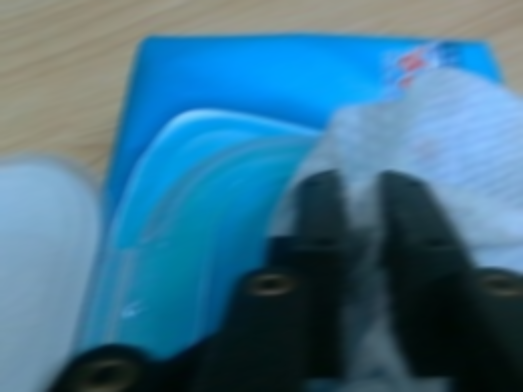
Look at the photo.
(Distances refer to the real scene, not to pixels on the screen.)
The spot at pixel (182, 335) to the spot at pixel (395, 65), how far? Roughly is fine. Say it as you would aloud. ninety-nine millimetres
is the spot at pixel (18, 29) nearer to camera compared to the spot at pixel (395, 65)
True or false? false
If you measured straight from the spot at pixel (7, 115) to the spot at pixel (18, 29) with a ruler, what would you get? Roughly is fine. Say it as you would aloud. fifty-seven millimetres
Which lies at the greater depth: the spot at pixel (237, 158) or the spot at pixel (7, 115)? the spot at pixel (7, 115)
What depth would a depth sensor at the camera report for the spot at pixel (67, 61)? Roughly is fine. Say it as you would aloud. two hundred forty-two millimetres
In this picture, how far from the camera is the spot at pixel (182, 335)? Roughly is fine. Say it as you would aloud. ninety millimetres
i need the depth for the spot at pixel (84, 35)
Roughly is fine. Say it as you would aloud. two hundred forty-nine millimetres
